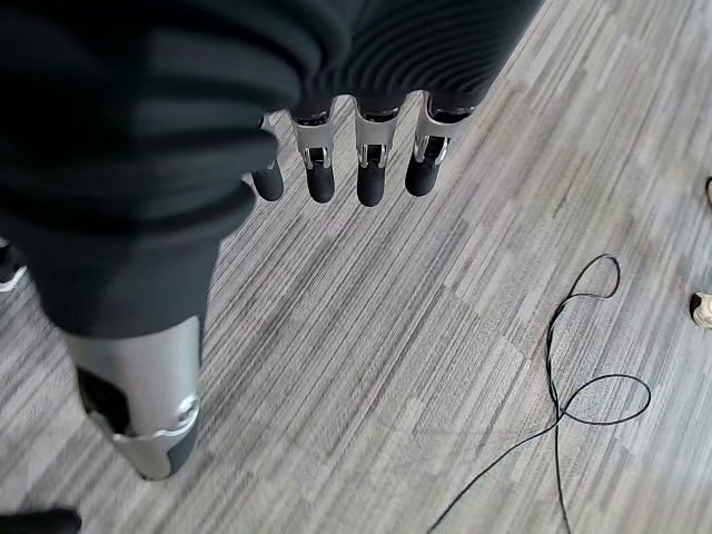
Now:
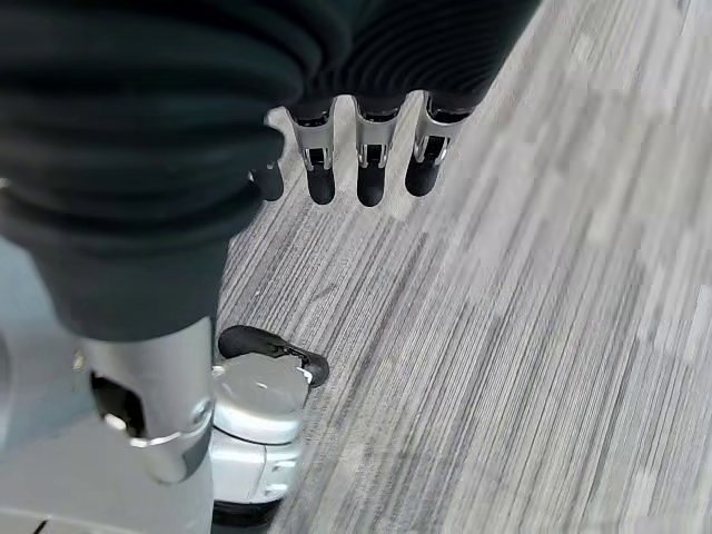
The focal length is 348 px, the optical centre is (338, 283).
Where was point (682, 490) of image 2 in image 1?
[450, 437]
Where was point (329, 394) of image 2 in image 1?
hidden
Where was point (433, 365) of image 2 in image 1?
[246, 285]
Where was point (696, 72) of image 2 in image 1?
[573, 69]
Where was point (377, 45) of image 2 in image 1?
on the gripper
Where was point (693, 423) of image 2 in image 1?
[473, 381]
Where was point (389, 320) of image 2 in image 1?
hidden
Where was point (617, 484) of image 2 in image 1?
[398, 426]
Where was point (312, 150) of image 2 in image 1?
on the gripper
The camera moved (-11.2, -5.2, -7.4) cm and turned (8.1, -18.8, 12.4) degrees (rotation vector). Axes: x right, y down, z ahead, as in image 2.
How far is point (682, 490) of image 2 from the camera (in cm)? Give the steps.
Same point in image 1: (450, 437)
Lens distortion: too large to triangulate
Estimated depth: about 55.8 cm
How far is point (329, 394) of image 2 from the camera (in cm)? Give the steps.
Same point in image 1: hidden, so can't triangulate
Estimated depth: about 56.0 cm
